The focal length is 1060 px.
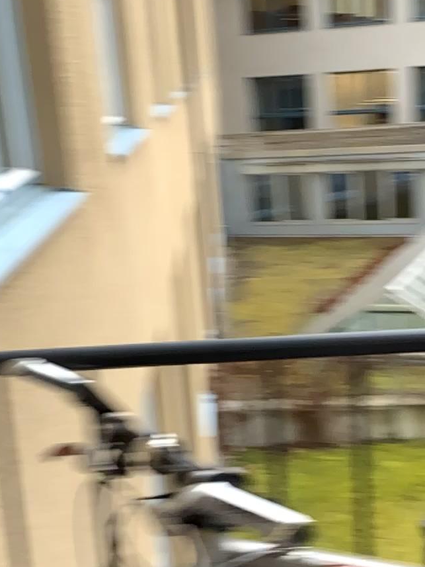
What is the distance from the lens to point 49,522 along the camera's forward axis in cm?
303

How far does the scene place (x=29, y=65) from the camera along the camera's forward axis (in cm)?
385

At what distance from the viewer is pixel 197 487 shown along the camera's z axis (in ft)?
3.40

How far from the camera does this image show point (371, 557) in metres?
1.24

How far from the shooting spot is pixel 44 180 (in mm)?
3897

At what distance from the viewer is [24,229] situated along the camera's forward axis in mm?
3117

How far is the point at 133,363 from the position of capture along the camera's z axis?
1.44m
